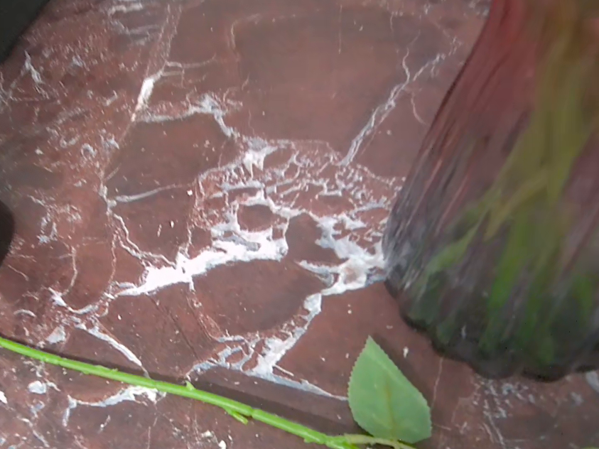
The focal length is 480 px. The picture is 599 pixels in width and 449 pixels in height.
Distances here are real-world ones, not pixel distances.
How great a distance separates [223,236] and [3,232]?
6.63 inches

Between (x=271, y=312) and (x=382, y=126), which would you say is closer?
(x=271, y=312)

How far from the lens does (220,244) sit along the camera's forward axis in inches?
12.23

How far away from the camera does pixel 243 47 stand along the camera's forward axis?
0.396 meters

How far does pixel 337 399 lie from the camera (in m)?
0.264

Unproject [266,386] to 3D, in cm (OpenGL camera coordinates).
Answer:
(-2.0, -8.2, -26.8)

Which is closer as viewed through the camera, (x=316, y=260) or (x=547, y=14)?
(x=547, y=14)

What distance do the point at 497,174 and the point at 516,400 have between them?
0.131m

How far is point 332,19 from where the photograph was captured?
400 mm

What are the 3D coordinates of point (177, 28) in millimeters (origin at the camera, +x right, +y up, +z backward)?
(-110, 166, -418)

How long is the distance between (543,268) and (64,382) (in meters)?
0.248

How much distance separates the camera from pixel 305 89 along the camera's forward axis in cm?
36.9

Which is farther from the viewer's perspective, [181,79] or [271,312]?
[181,79]

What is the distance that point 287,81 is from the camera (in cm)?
37.4

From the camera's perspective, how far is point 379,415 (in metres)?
0.255

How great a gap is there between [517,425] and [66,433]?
9.05 inches

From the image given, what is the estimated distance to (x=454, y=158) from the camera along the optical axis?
18.7 centimetres

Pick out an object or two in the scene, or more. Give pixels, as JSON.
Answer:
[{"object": "dark red glass vase", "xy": [581, 148]}]
